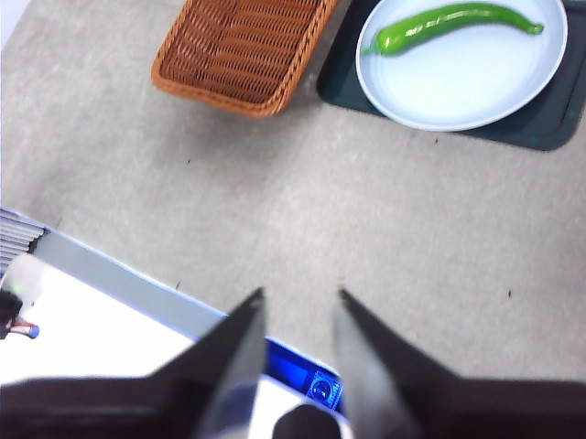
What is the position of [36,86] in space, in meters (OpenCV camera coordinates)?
(-0.421, -0.211, 0.660)

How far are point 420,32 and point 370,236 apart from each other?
0.218m

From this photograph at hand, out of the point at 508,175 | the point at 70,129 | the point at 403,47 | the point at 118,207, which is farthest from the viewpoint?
the point at 70,129

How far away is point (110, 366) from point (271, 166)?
0.984 ft

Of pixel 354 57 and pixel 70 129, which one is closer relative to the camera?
pixel 354 57

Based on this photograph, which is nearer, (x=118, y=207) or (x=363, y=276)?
(x=363, y=276)

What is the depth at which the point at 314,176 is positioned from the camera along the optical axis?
1.503 feet

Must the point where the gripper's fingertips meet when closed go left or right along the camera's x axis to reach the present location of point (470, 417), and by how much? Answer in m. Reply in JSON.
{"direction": "right", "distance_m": 0.021}

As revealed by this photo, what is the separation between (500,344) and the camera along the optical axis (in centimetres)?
35.7

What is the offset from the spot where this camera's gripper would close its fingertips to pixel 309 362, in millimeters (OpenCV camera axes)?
(8, 113, 283)

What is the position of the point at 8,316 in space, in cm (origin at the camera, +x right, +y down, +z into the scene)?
(-38.0, 12.9, 53.9)

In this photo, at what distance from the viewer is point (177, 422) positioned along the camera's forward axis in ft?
0.186

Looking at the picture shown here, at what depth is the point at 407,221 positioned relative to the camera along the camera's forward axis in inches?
16.21

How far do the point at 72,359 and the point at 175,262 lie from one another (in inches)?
6.97

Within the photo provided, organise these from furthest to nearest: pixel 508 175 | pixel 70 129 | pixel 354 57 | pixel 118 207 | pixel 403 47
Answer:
pixel 70 129 > pixel 118 207 > pixel 354 57 > pixel 403 47 > pixel 508 175

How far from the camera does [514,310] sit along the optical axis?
360mm

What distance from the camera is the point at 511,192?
0.387 metres

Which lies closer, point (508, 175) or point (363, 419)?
point (363, 419)

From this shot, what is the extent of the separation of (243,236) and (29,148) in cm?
39.8

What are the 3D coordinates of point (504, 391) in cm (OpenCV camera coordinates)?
(2.8, 2.4, 5.6)

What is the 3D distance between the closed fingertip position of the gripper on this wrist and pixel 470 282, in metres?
0.299

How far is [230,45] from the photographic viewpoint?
532 mm

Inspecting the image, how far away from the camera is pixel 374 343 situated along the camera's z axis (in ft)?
0.304

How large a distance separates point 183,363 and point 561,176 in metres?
0.398

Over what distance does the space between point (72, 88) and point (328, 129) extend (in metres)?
0.421

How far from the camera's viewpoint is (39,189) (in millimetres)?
593

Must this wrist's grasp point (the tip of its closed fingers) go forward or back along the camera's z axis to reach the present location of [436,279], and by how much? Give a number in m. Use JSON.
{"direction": "forward", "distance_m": 0.265}
